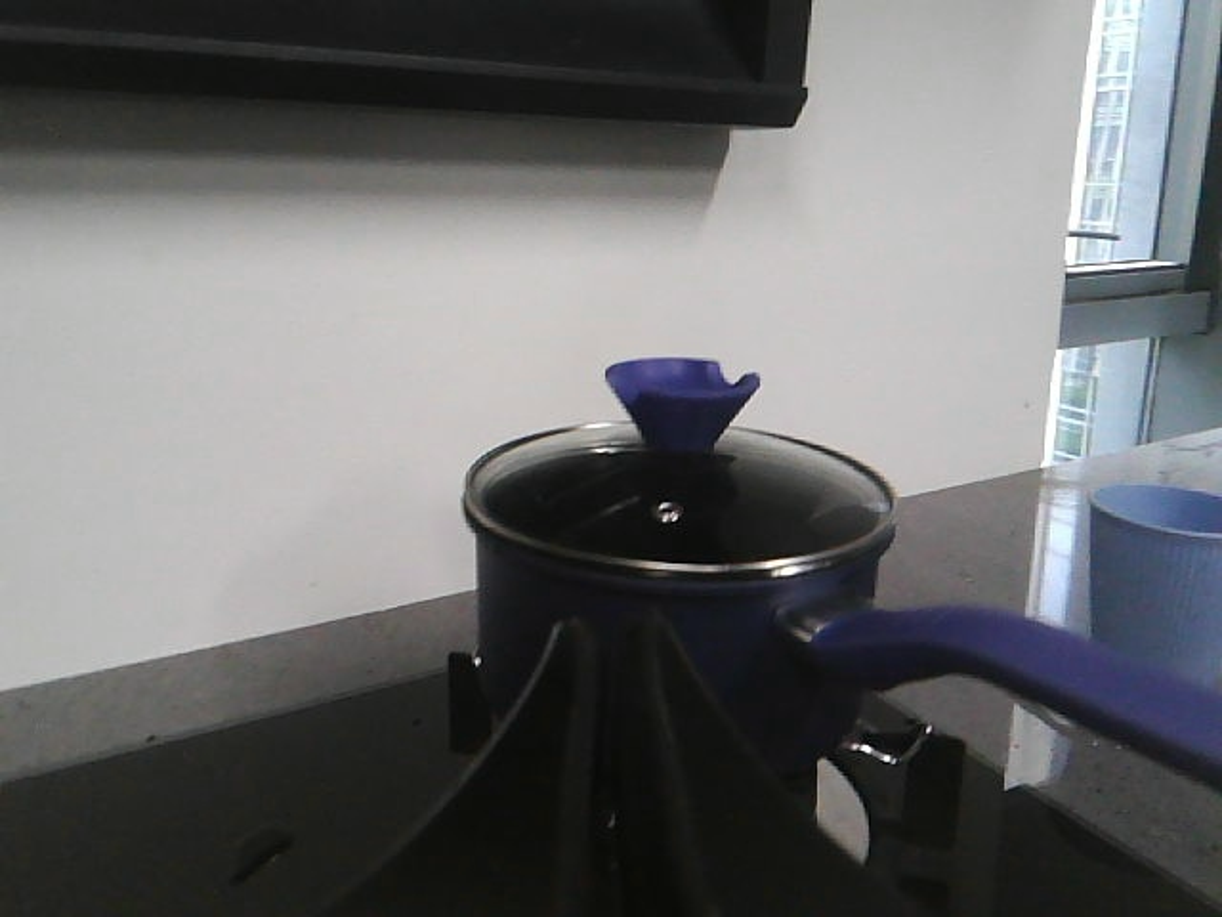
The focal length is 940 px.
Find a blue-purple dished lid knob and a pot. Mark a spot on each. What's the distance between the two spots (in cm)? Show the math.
Blue-purple dished lid knob: at (680, 402), depth: about 34.1 cm
Pot: at (554, 514), depth: about 34.1 cm
Offset in the image plane: about 6.1 cm
Depth offset = 34.1 - 34.1 = 0.0 cm
Straight-line distance = sqrt(offset in the image plane^2 + depth offset^2) = sqrt(6.1^2 + 0.0^2) = 6.1 cm
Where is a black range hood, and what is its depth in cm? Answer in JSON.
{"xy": [697, 62], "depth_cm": 56.9}
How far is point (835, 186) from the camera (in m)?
0.71
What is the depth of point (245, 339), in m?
0.52
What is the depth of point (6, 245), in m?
0.45
